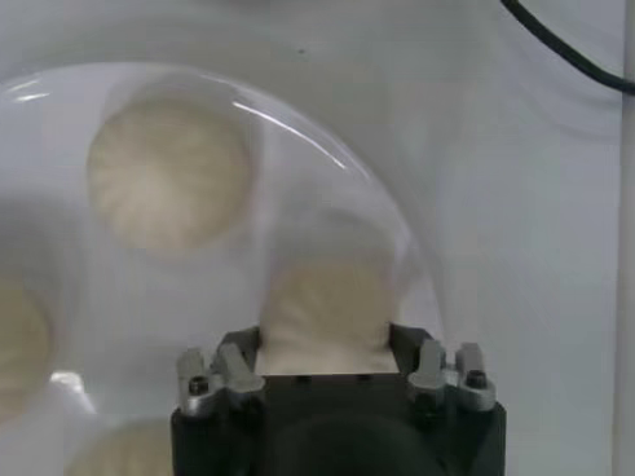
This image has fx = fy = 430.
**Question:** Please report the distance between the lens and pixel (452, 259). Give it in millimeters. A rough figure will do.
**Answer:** Pixel (452, 259) sits about 278 mm away.

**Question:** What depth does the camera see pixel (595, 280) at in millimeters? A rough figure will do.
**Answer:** Maybe 300 mm.

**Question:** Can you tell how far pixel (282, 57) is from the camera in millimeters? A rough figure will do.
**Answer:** The camera is 267 mm from pixel (282, 57).

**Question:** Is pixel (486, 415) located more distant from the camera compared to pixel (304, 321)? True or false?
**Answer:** false

